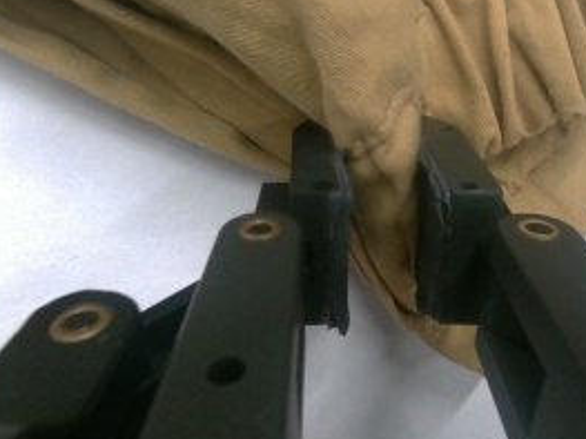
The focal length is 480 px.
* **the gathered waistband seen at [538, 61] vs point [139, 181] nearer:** gathered waistband seen at [538, 61]
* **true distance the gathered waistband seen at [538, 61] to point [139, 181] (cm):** 8.2
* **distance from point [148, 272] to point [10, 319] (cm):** 2.6
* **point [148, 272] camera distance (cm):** 10.1
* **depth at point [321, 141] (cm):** 8.4
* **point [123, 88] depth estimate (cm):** 9.5
